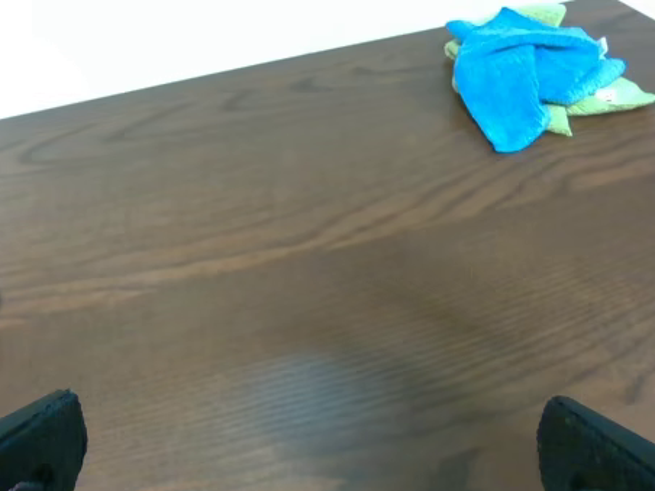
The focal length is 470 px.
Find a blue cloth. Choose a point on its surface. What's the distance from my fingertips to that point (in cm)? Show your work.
Where the fingertips would meet: at (304, 431), depth: about 9.5 cm
Blue cloth: at (531, 64), depth: about 45.6 cm
Ahead = object depth - fingertip depth = 45.6 - 9.5 = 36.1 cm
Right of the fingertips: about 22.0 cm
Down from the fingertips: about -22.5 cm
Total distance = sqrt(ahead^2 + right^2 + down^2) = sqrt(36.1^2 + 22.0^2 + (-22.5)^2) = 47.9 cm
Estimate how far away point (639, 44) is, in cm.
55.6
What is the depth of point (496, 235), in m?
0.38
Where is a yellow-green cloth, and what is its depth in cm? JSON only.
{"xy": [620, 96], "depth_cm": 47.7}
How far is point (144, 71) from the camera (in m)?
0.61
